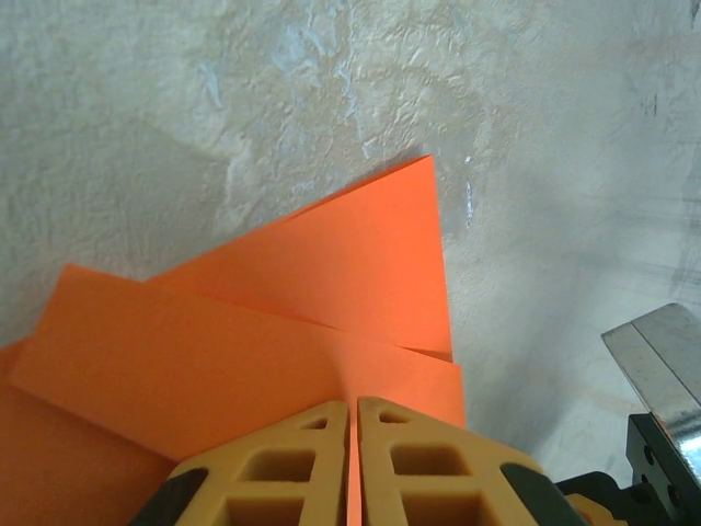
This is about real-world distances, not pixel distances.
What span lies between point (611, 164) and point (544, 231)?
71 mm

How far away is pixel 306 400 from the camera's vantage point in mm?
84

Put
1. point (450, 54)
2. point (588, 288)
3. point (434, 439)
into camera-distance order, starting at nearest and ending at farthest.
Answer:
point (434, 439), point (450, 54), point (588, 288)

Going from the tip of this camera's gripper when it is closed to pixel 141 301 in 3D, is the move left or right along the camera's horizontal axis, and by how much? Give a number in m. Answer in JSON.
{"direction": "left", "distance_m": 0.030}

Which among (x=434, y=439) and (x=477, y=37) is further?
(x=477, y=37)

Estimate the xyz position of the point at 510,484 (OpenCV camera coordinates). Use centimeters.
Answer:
(2.3, 3.1, 5.8)

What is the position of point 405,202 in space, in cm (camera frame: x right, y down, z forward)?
(1.3, -1.3, 9.4)

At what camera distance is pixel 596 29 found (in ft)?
0.505

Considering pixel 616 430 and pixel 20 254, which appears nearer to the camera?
pixel 20 254

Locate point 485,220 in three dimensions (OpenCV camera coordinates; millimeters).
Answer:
(41, -12, 125)

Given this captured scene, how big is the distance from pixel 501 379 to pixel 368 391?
2.98 inches

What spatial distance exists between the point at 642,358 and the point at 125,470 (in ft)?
0.404

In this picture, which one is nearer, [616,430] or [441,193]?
[441,193]

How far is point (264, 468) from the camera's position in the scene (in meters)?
0.072

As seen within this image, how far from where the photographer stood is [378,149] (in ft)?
0.291

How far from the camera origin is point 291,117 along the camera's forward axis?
0.073m

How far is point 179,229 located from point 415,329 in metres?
0.064

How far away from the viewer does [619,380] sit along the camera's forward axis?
0.946ft

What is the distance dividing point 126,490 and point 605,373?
274 millimetres

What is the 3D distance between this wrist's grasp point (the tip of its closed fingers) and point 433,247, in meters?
0.044

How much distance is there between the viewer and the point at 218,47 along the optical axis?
6.2 cm

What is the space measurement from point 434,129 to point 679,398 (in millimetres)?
86

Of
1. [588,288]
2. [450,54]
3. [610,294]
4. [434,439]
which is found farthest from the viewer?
[610,294]

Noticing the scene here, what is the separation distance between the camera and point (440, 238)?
10.6cm

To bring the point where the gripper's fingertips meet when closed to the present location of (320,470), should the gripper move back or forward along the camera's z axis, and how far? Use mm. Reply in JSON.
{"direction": "back", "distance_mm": 30}

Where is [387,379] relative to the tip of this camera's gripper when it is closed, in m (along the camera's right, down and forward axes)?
(0.009, -0.006, 0.008)

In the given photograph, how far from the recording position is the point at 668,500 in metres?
0.141
